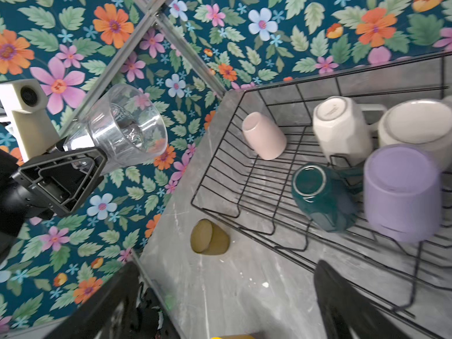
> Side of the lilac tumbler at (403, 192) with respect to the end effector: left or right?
right
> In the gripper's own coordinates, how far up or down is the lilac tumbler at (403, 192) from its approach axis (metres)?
0.031m down
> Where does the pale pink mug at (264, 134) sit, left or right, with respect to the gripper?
right
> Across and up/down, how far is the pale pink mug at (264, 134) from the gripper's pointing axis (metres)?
0.098m right, 0.064m down
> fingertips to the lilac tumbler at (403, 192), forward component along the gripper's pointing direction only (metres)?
approximately 0.105m
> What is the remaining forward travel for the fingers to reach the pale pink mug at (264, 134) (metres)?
approximately 0.364m
